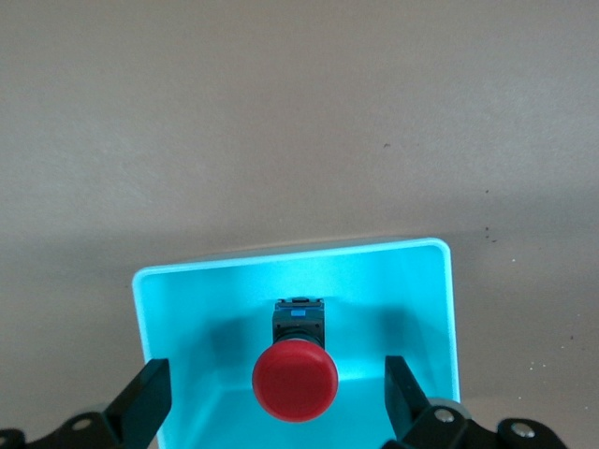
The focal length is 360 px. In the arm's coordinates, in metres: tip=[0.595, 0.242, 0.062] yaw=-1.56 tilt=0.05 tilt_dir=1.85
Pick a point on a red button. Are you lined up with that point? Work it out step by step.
Red button: at (294, 379)
Spot straight below the gripper: (279, 365)
Offset right in the image ~ 0.007 m
Offset up in the image ~ -0.002 m
Image right, in the arm's axes = (cos(yaw), sin(yaw)) = (cos(-1.56), sin(-1.56)) = (0.011, -1.000)
Image up, in the arm's axes = (-sin(yaw), cos(yaw)) = (1.000, 0.011)
Move = offset right * image right + offset up * image up = 0.007 * (0.011, -1.000) + (-0.002) * (1.000, 0.011) = (-0.002, -0.007) m
Goal = tip + move = (0.595, 0.242) + (-0.002, -0.007) = (0.593, 0.235) m
Length of the move = sqrt((-0.002)**2 + (-0.007)**2) = 0.007 m
Lined up (within 0.02 m)? 0.007 < 0.02, so yes
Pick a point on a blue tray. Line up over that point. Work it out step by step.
Blue tray: at (204, 312)
Spot straight below the gripper: (279, 365)
Offset right in the image ~ -0.054 m
Offset up in the image ~ 0.005 m
Image right, in the arm's axes = (cos(yaw), sin(yaw)) = (cos(-1.56), sin(-1.56)) = (0.011, -1.000)
Image up, in the arm's axes = (-sin(yaw), cos(yaw)) = (1.000, 0.011)
Move = offset right * image right + offset up * image up = -0.054 * (0.011, -1.000) + 0.005 * (1.000, 0.011) = (0.004, 0.054) m
Goal = tip + move = (0.595, 0.242) + (0.004, 0.054) = (0.599, 0.296) m
Length of the move = sqrt(0.004**2 + 0.054**2) = 0.054 m
Already lined up (within 0.02 m)? 0.054 >= 0.02, so no
